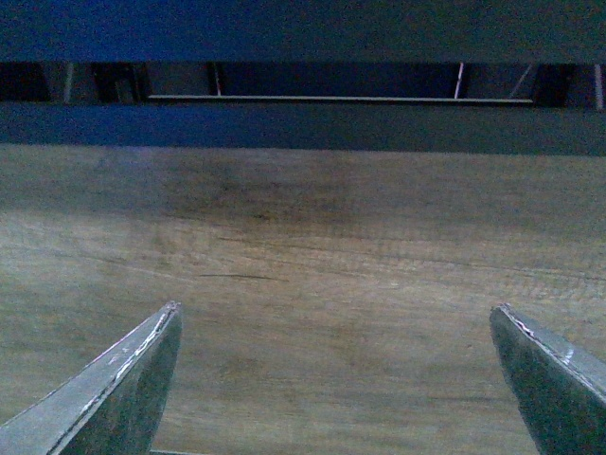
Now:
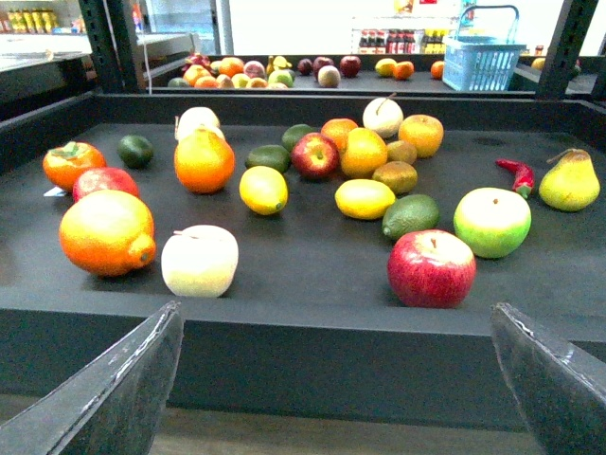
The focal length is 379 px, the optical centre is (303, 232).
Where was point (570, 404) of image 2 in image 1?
on the gripper
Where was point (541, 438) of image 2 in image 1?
on the gripper
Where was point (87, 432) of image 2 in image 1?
on the gripper
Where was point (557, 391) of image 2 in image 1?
on the gripper
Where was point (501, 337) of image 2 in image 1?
on the gripper
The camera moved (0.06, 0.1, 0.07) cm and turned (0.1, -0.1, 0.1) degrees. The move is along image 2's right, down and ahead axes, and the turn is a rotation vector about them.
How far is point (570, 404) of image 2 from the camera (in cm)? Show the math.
In image 1: it moves with the camera, so can't triangulate
Depth by eye ≈ 7.4 cm
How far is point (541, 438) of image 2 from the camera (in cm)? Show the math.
In image 1: it moves with the camera, so can't triangulate
Depth by eye ≈ 8.3 cm
